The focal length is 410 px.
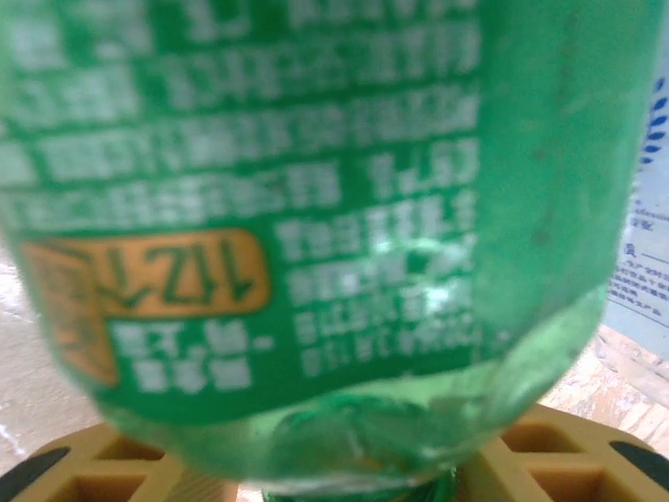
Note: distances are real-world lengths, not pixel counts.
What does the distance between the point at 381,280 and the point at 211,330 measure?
19 millimetres

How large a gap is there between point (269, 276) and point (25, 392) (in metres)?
0.073

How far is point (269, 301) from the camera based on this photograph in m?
0.042

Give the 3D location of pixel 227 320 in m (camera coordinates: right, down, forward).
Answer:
(-0.011, 0.007, 0.043)

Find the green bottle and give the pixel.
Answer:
(313,209)

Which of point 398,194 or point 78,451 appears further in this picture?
point 78,451

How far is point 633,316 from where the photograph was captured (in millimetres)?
81

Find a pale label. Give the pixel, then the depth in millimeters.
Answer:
[650, 262], 70 millimeters

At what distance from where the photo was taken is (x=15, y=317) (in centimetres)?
7.5

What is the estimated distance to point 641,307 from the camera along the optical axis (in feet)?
0.256

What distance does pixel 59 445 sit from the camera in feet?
0.218

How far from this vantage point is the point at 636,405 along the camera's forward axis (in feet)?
0.504

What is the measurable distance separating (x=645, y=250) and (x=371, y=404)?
56 mm

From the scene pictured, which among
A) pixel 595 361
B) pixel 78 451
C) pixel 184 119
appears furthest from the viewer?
pixel 595 361

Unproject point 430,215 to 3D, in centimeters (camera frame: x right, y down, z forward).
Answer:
(0.9, -0.4, 4.1)

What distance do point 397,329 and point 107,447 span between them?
0.186 feet

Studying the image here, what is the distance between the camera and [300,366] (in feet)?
0.147

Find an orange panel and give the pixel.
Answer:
[144,277]

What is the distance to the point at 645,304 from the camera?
0.076 m

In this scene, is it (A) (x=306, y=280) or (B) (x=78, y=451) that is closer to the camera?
(A) (x=306, y=280)
